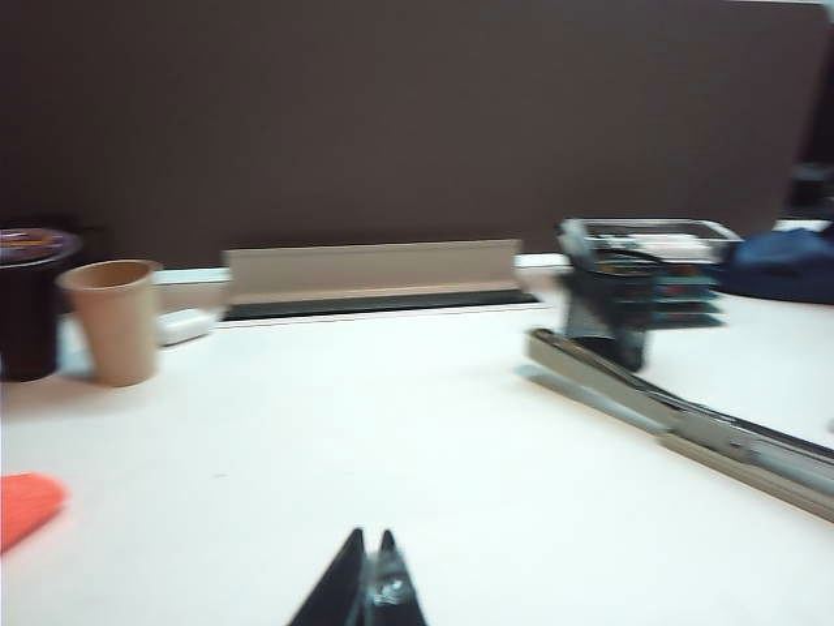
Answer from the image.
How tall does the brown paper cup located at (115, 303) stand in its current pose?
92mm
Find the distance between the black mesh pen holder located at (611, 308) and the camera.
531mm
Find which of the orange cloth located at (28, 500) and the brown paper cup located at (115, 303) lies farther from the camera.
The brown paper cup
